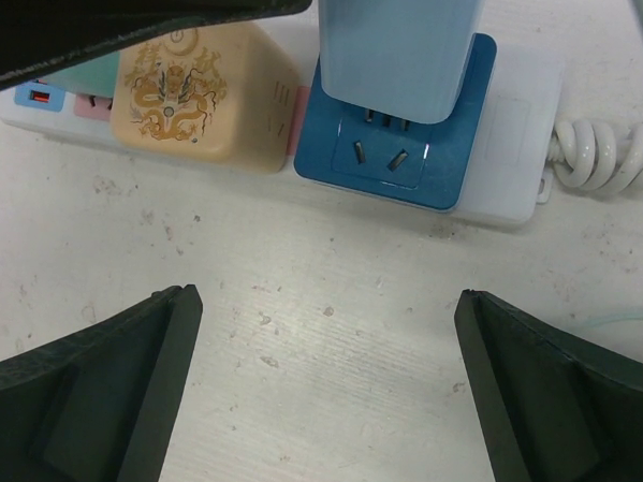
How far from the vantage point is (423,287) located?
24.1 cm

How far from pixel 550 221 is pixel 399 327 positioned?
0.09 meters

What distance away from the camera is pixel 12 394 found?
6.7 centimetres

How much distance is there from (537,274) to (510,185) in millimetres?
54

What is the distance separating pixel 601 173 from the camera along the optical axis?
194mm

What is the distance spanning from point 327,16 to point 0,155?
0.29 meters

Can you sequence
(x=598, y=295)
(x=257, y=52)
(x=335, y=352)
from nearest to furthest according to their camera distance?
(x=257, y=52), (x=598, y=295), (x=335, y=352)

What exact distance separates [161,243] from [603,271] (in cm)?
24.0

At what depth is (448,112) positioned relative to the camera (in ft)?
0.44

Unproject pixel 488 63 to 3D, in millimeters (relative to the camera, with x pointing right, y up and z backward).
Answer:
(54, 57, -147)

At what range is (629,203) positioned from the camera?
0.21m

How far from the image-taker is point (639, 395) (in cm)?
6.2

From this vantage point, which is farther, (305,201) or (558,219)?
(305,201)

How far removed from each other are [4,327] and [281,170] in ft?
0.75

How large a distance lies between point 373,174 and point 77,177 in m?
0.22

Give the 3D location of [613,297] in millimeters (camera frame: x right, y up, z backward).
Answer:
(140, -27, -217)

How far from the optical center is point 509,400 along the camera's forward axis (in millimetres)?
106

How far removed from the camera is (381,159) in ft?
0.52

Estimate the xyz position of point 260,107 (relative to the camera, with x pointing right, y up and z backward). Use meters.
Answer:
(-0.024, 0.053, -0.188)

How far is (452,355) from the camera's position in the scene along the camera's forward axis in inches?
9.33

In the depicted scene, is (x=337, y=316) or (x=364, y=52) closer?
(x=364, y=52)

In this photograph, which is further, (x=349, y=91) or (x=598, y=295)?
(x=598, y=295)

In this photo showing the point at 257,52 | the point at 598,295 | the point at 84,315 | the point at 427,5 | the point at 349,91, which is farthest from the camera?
the point at 84,315
